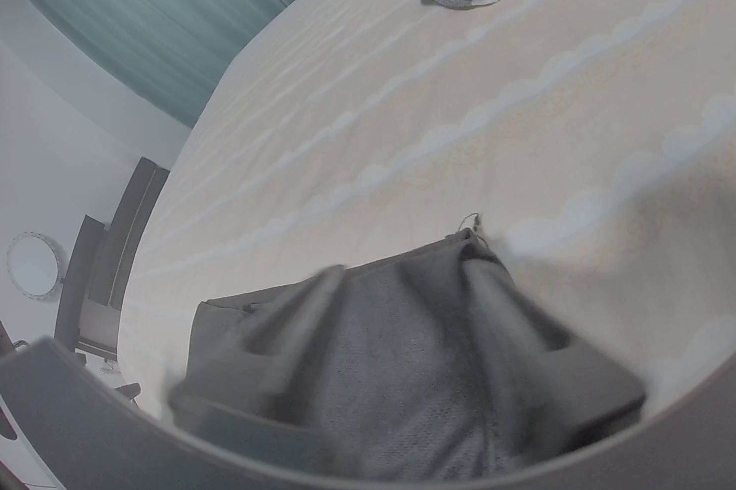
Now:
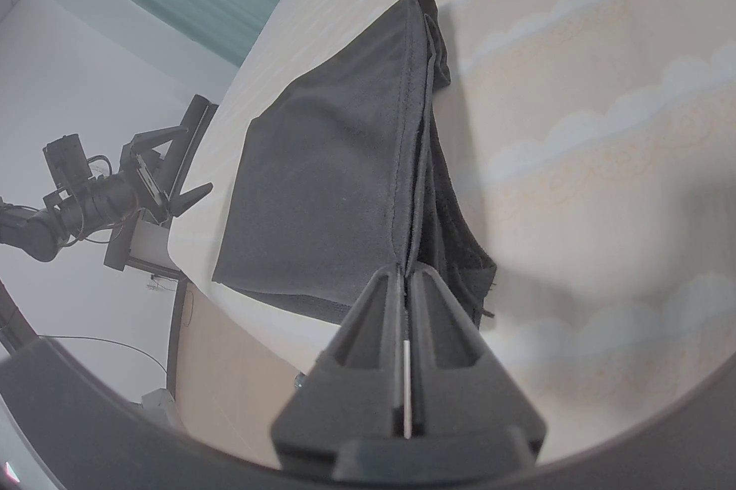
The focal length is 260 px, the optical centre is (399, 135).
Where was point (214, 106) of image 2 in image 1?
[162, 171]
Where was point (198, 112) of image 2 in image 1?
[144, 178]
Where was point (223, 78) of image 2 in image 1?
[172, 140]
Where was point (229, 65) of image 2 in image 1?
[179, 125]
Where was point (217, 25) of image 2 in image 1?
[166, 82]
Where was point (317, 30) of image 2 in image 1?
[273, 153]
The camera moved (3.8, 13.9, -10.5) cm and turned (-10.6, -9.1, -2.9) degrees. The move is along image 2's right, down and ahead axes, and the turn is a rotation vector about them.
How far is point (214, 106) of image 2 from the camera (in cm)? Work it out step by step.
Same point in image 1: (162, 171)
Lens distortion: too large to triangulate
Depth by eye ≈ 214.0 cm
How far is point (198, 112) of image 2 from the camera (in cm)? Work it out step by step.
Same point in image 1: (144, 178)
Lens distortion: too large to triangulate
Depth by eye ≈ 201.8 cm
